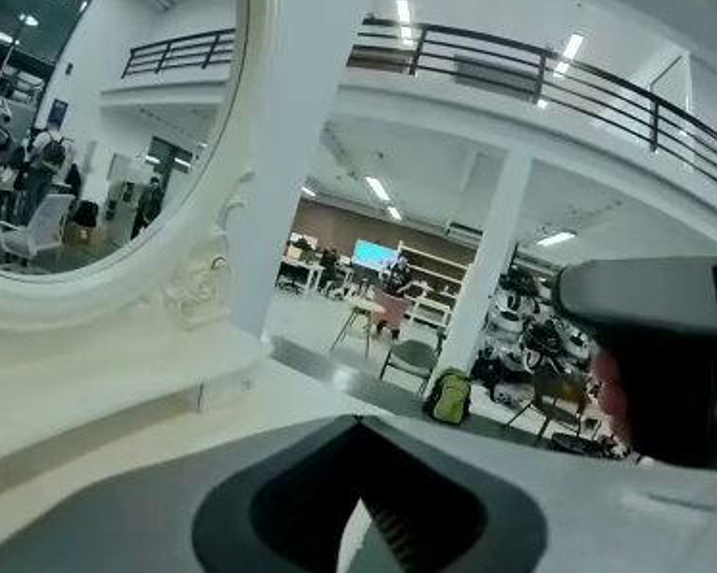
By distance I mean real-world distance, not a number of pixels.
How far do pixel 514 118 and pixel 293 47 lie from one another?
7.818ft

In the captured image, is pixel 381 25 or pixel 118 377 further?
pixel 381 25

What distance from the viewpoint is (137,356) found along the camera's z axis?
0.360 m

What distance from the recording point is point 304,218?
5.146 m

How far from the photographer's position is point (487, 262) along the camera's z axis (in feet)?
7.672

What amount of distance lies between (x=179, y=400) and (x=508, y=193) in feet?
8.495

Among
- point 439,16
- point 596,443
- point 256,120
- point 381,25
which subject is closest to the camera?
point 256,120

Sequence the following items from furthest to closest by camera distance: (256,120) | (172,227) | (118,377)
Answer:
(256,120) → (172,227) → (118,377)

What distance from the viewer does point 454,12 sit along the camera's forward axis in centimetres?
300.4

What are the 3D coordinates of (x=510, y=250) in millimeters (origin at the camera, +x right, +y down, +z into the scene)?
(1325, -302, 2366)

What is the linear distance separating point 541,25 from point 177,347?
5.167 meters

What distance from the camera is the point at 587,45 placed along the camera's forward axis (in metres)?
2.680

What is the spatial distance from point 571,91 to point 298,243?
4.444 metres

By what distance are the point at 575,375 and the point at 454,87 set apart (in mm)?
2851

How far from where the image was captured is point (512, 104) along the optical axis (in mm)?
2104

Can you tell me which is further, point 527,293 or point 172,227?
point 527,293

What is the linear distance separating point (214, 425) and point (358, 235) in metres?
4.715

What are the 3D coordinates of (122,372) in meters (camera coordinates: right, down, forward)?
(-0.308, 0.116, 0.312)

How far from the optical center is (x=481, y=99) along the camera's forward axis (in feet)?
7.097

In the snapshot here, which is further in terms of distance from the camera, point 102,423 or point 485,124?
point 485,124

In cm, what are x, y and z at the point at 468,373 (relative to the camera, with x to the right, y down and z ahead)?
(92.6, 74.7, 234.8)

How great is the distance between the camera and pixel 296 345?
3.200 metres

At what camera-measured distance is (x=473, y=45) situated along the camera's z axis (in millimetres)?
2325
